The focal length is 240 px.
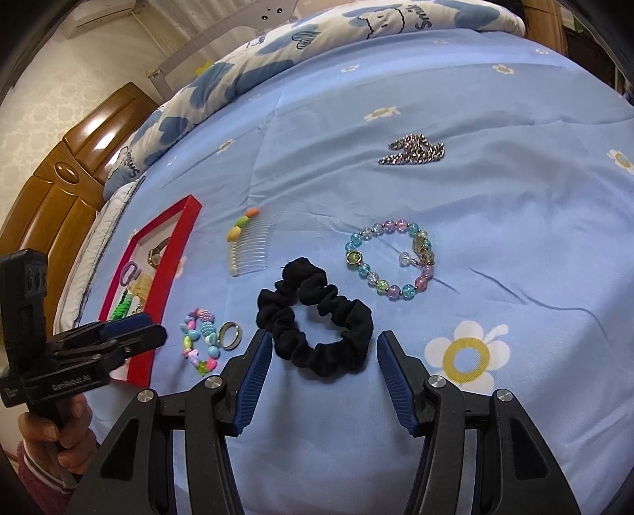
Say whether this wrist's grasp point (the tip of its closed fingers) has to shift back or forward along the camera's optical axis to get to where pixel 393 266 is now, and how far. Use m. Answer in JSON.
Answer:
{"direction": "forward", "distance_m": 0.030}

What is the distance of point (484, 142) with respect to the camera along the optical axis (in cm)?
17.8

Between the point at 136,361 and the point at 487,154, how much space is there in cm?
40.4

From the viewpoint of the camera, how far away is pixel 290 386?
0.467ft

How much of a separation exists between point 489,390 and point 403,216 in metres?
0.136

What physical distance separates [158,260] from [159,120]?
2.881ft

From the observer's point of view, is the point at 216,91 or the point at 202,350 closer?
the point at 202,350

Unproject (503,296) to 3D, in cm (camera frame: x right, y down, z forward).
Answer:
(10.6, 1.4, 11.3)

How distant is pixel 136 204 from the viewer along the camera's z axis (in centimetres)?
61.0

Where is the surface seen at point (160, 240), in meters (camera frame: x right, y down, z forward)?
(-0.277, -0.055, 0.348)

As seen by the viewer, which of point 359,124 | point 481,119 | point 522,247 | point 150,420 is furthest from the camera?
point 359,124

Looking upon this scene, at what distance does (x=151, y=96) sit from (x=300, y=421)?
6.887ft

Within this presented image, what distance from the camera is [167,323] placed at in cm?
23.3

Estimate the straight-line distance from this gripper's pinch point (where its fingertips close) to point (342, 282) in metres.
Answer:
0.052

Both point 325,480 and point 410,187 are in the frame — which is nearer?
point 325,480

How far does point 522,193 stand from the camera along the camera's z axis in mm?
138

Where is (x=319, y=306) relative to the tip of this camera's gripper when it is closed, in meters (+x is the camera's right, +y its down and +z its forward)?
(-0.003, -0.017, 0.013)

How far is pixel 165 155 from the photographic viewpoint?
73.9cm

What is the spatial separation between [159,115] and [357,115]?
1.020 meters

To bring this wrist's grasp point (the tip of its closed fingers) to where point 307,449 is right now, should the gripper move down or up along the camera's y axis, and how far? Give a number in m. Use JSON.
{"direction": "down", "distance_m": 0.066}

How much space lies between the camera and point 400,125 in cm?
24.1

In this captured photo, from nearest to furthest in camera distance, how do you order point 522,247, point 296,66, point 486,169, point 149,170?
point 522,247, point 486,169, point 296,66, point 149,170

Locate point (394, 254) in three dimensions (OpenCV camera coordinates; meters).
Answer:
(0.050, -0.012, 0.164)

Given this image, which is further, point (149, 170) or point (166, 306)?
point (149, 170)

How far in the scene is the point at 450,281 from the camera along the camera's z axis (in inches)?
5.35

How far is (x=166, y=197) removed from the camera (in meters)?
0.460

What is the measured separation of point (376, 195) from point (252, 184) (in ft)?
0.571
